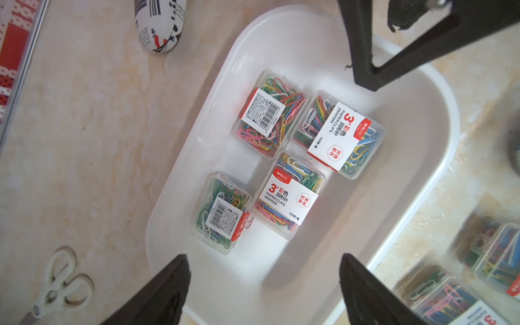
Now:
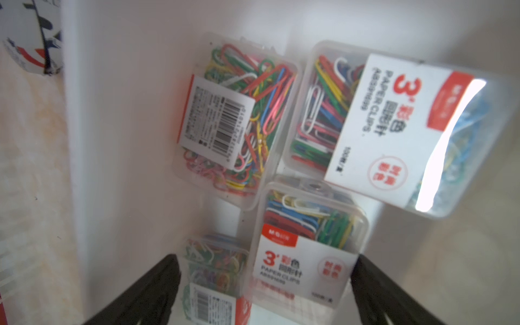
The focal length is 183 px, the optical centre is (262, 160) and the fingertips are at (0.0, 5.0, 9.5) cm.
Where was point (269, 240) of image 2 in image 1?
[275, 178]
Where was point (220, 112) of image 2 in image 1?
[267, 108]
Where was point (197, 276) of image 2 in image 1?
[220, 196]
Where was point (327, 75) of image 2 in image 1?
[320, 105]
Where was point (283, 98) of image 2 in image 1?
[298, 109]
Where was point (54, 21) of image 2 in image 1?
[179, 28]
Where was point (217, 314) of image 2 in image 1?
[225, 221]
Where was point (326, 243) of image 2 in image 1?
[304, 185]
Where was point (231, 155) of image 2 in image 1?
[268, 130]
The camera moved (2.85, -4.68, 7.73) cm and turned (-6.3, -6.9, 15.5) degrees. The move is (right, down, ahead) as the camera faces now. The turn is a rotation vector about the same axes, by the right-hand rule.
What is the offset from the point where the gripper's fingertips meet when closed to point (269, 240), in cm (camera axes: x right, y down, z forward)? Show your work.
Match in image 1: (275, 178)
Lens distortion: small
Corrected for the turn = (275, 178) rotated by (6.3, 6.9, -15.5) degrees = (299, 151)
Parallax in y = 151 - 240 = -89 px
Pixels from centre = 151 - 160 = -9 px
Depth = (focal length * move down - pixels from centre * move ahead) / parallax = (183 * (-4.68) - (-9) * 7.73) / (-89) = (-856.44 - (-69.57)) / (-89) = -786.87 / (-89) = 8.8 cm
Right of the camera: about 0.3 cm
Down from the camera: about 3.6 cm
Offset = (right, down, depth) - fingertips = (0.3, 3.6, 8.8) - (0.0, 5.0, 9.5) = (0.3, -1.4, -0.7) cm
Would the fingertips close on that exact spot? maybe
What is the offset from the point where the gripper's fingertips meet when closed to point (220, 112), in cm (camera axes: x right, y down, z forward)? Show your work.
Match in image 1: (267, 108)
Lens distortion: small
Corrected for the turn = (267, 108) rotated by (6.3, 6.9, -15.5) degrees = (272, 83)
Parallax in x = 272 - 220 = 52 px
Pixels from centre = 272 - 262 = 10 px
Depth = (focal length * move right - pixels from centre * move ahead) / parallax = (183 * 2.85 - 10 * 7.73) / 52 = (521.55 - 77.3) / 52 = 444.25 / 52 = 8.5 cm
Right of the camera = (x - centre x) * depth / focal length = (220 - 262) * 8.5 / 183 = -2.0 cm
Down from the camera = (y - centre y) * depth / focal length = (112 - 160) * 8.5 / 183 = -2.2 cm
Offset = (right, down, depth) - fingertips = (-2.0, -2.2, 8.5) - (0.0, 5.0, 9.5) = (-2.0, -7.2, -1.0) cm
Would the fingertips close on that exact spot? no
